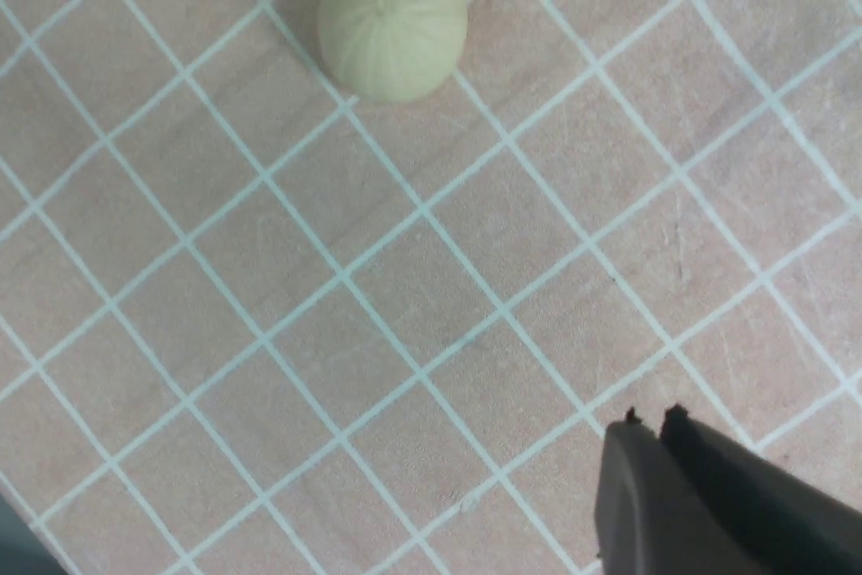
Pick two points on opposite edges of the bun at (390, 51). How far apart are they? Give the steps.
Physical size ≈ 4.9 cm
Edge pixels: (320, 51), (462, 51)
Size in the image = 462 − 320 = 142 px
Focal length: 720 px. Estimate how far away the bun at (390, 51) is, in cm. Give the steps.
Distance = focal length × physical size ÷ size in the image = 720 × 4.9 ÷ 142 = 24.8 cm
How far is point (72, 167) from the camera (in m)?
0.288
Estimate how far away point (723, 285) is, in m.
0.267
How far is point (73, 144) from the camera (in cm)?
28.7
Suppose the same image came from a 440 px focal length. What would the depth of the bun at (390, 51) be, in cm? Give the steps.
Distance = focal length × physical size ÷ size in the image = 440 × 4.9 ÷ 142 = 15.2 cm
